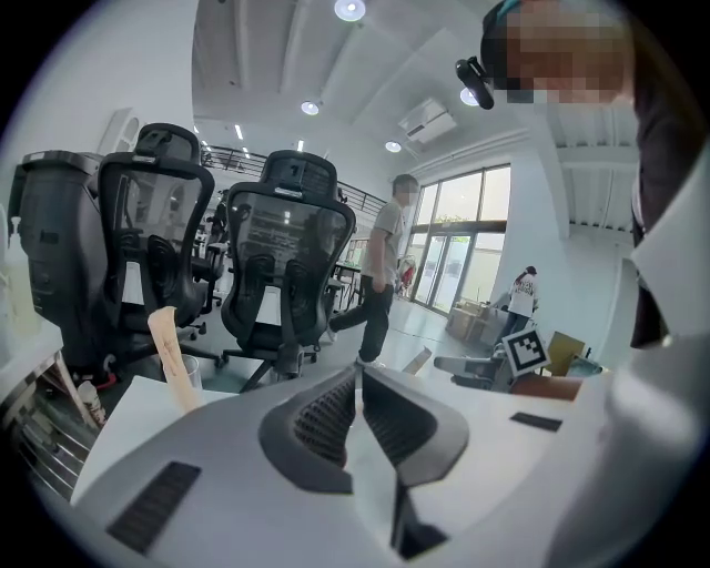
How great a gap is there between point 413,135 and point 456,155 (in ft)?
4.251

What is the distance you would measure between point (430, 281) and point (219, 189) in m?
7.011

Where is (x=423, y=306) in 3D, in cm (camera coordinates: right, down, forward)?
(199.6, 62.4, 464.3)

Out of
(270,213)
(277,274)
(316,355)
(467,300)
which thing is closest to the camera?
(270,213)

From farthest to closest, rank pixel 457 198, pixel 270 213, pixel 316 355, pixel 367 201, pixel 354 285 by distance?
pixel 367 201 > pixel 457 198 > pixel 354 285 > pixel 316 355 > pixel 270 213

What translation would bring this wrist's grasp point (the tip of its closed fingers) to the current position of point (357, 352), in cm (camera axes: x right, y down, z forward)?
(2.4, 57.6, 140.1)

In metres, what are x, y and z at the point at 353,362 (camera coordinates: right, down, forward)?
(-0.009, 0.645, 1.331)

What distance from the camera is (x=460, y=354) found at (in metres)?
2.077

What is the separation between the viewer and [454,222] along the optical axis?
13.420 feet

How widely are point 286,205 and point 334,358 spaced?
1177 millimetres

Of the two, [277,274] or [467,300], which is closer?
[277,274]

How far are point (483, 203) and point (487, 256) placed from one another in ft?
4.594

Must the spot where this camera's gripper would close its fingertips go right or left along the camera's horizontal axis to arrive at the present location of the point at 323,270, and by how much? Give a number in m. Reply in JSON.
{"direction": "left", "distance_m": 0.139}

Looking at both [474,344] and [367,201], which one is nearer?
[474,344]

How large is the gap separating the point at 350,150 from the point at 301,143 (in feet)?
5.368

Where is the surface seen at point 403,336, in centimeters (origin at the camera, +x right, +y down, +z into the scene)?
(69.9, 73.7, 229.2)

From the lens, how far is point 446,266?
4226 millimetres

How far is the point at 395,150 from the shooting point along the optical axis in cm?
438.1

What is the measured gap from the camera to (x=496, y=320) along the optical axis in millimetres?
2467

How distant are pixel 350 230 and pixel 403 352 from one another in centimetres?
164.5

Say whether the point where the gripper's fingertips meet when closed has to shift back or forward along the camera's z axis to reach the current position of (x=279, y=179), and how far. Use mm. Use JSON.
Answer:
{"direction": "forward", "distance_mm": 387}

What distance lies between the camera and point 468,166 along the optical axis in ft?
11.488

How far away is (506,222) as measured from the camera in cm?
278.8

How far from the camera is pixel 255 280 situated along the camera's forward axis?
659 millimetres

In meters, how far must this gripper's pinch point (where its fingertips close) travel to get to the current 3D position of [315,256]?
0.611

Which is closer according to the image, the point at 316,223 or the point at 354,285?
the point at 316,223

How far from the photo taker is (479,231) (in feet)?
11.129
